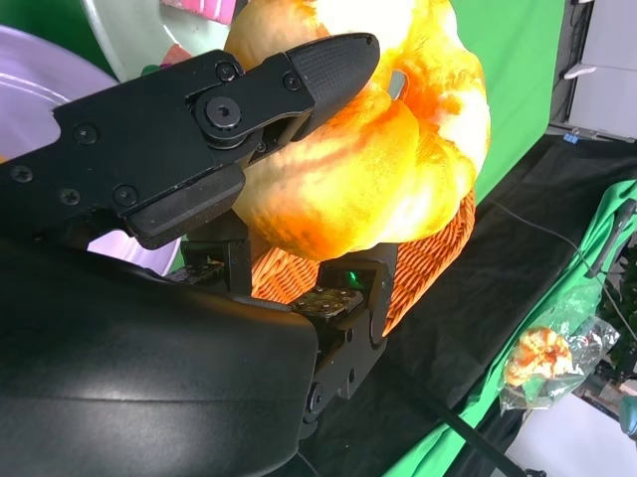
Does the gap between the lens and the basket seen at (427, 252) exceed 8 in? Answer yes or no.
yes
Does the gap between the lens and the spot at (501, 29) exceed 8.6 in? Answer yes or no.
yes
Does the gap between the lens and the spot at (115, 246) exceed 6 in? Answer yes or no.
yes
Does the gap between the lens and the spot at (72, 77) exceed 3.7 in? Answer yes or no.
yes
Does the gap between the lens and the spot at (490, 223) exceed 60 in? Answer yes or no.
no
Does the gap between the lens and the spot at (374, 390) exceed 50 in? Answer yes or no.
no
